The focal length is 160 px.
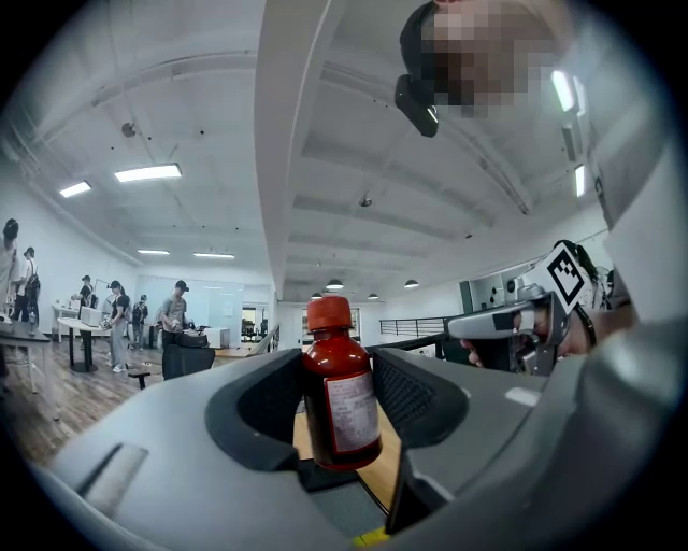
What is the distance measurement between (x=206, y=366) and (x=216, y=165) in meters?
3.149

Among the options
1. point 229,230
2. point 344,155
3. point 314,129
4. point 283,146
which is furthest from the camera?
point 229,230

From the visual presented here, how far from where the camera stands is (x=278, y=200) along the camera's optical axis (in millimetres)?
1252

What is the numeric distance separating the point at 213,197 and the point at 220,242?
88.33 inches

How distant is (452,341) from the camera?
1.142 metres

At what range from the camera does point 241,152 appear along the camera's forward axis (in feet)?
6.734

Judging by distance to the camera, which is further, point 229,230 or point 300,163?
point 229,230

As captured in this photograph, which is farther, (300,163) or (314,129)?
(300,163)

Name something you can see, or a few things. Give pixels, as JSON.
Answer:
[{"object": "small dark-red bottle", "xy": [341, 406]}]

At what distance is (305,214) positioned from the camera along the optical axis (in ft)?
12.085

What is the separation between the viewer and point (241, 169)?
7.831ft

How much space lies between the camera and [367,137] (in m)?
2.003

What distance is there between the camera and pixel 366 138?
202.1 centimetres

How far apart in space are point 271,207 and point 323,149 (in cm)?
164.9

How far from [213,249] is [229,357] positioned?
494.0 cm

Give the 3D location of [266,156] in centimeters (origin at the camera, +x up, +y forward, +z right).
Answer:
(72.7, 81.9, -47.6)

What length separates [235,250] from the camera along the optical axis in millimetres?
5082

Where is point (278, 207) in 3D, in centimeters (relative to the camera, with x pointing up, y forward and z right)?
(59.6, 133.4, -57.2)
